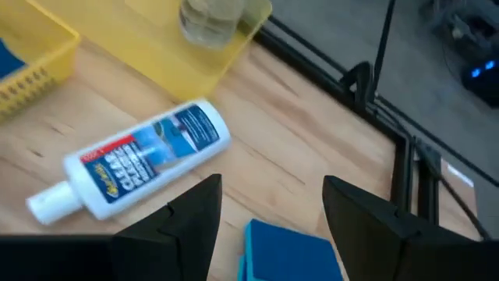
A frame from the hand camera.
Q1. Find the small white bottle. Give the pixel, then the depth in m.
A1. (144, 158), 0.23 m

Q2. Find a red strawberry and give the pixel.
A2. I don't see the red strawberry anywhere in the frame.

